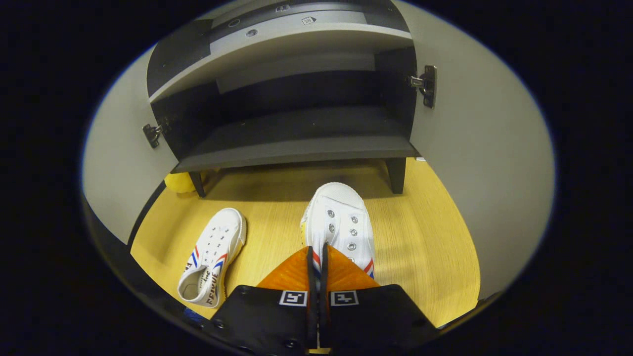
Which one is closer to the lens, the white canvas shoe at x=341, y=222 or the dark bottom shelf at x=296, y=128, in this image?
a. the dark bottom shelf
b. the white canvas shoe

b

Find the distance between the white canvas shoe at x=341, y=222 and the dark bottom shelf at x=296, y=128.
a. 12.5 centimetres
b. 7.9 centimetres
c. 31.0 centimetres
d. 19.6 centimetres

d

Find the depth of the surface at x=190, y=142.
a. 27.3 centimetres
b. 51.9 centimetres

a

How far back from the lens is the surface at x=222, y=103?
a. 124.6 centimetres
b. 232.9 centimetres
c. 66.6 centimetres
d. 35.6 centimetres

d

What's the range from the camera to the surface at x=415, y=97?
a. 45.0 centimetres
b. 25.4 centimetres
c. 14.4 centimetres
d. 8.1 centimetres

c

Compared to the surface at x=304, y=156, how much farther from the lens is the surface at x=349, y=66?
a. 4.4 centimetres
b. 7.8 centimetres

b

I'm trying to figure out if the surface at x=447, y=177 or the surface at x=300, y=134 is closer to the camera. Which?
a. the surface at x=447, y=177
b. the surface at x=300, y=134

a

